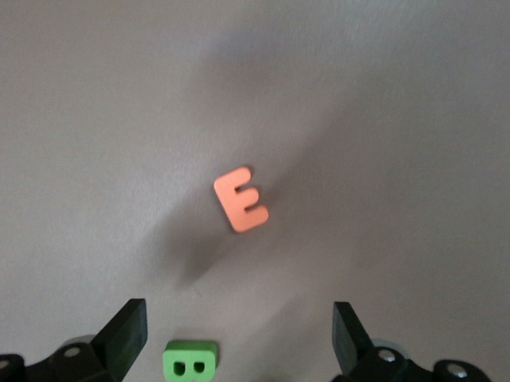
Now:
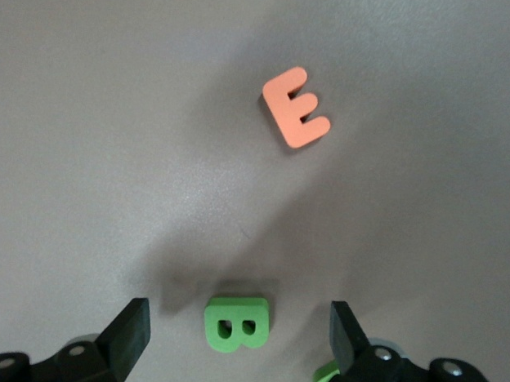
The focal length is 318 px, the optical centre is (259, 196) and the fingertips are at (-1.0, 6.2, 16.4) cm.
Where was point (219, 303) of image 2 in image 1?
[175, 348]
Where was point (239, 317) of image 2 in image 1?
[191, 360]
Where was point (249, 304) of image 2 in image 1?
[200, 350]
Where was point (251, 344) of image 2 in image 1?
[200, 380]
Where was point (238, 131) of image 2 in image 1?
[194, 221]
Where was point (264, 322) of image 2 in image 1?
[212, 363]
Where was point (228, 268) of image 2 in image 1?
[183, 319]
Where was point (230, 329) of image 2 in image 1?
[184, 369]
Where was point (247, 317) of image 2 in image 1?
[198, 359]
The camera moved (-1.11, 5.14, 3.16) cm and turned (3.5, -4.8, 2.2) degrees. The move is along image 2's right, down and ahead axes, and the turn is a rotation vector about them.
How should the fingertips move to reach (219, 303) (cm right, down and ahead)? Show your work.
In image 1: (175, 348)
Lens distortion: small
Corrected for the turn = (175, 348) rotated by (-3.5, 4.8, -2.2) degrees = (207, 372)
Parallax in y = 372 − 303 = 69 px
Pixels from centre = 372 − 196 = 176 px
Depth = (focal length × move down − pixels from centre × move ahead) ÷ parallax = (318 × 5.14 − 176 × 3.16) ÷ 69 = (1634.52 − 556.16) ÷ 69 = 1078.36 ÷ 69 = 15.6 cm
Right of the camera = (x − centre x) × depth ÷ focal length = (219 − 259) × 15.6 ÷ 318 = -2.0 cm
Down from the camera = (y − centre y) × depth ÷ focal length = (303 − 196) × 15.6 ÷ 318 = 5.2 cm
From the fingertips = (right, down, depth) − fingertips = (-2.0, 5.2, 15.6) − (-1.0, 6.2, 16.4) = (-1.0, -1.0, -0.8) cm
Between the fingers? maybe
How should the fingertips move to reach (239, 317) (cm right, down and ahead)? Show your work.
In image 1: (191, 360)
Lens distortion: small
Corrected for the turn = (191, 360) rotated by (-3.5, 4.8, -2.2) degrees = (223, 385)
Parallax in y = 385 − 317 = 68 px
Pixels from centre = 385 − 196 = 189 px
Depth = (focal length × move down − pixels from centre × move ahead) ÷ parallax = (318 × 5.14 − 189 × 3.16) ÷ 68 = (1634.52 − 597.24) ÷ 68 = 1037.28 ÷ 68 = 15.3 cm
Right of the camera = (x − centre x) × depth ÷ focal length = (239 − 259) × 15.3 ÷ 318 = -1.0 cm
Down from the camera = (y − centre y) × depth ÷ focal length = (317 − 196) × 15.3 ÷ 318 = 5.8 cm
From the fingertips = (right, down, depth) − fingertips = (-1.0, 5.8, 15.3) − (-1.0, 6.2, 16.4) = (0.0, -0.4, -1.1) cm
Between the fingers? yes
